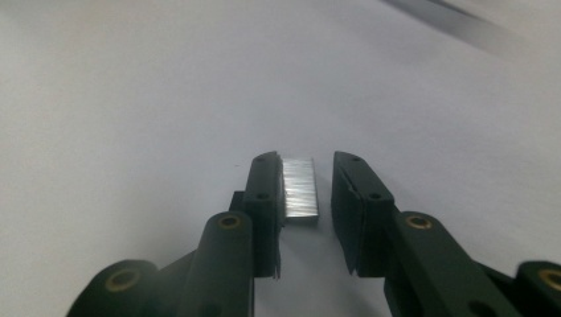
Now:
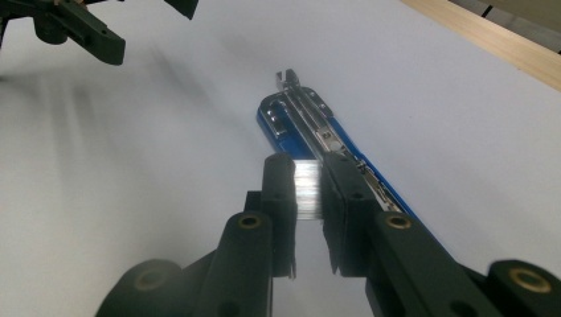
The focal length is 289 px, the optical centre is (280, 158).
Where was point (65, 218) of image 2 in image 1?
[27, 37]
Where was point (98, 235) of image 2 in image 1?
[81, 40]
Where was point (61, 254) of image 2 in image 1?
[41, 63]
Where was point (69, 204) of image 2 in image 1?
[24, 25]
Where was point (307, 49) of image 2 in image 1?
out of view
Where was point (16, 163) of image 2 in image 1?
out of view
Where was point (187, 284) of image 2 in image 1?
on the gripper
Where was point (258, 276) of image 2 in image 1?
on the gripper
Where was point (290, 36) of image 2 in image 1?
out of view
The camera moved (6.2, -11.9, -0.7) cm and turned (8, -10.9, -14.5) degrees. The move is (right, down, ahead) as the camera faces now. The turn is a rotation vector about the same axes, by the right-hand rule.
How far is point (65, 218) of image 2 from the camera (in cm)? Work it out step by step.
Same point in image 1: (27, 37)
Lens distortion: small
Corrected for the turn = (27, 37) rotated by (-8, 10.9, 14.5) degrees = (146, 50)
Disparity in y = 50 - 218 = -168 px
Pixels from centre = 50 - 158 = -108 px
Depth = (focal length × move down - pixels from centre × move ahead) / disparity = (289 × (-11.9) - (-108) × (-0.7)) / (-168) = (-3439.1 - 75.6) / (-168) = -3514.7 / (-168) = 20.9 cm
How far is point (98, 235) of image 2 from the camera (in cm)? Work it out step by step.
Same point in image 1: (81, 40)
Lens distortion: small
Corrected for the turn = (81, 40) rotated by (-8, 10.9, 14.5) degrees = (186, 60)
Disparity in y = 60 - 235 = -175 px
Pixels from centre = 60 - 158 = -98 px
Depth = (focal length × move down - pixels from centre × move ahead) / disparity = (289 × (-11.9) - (-98) × (-0.7)) / (-175) = (-3439.1 - 68.6) / (-175) = -3507.7 / (-175) = 20.0 cm
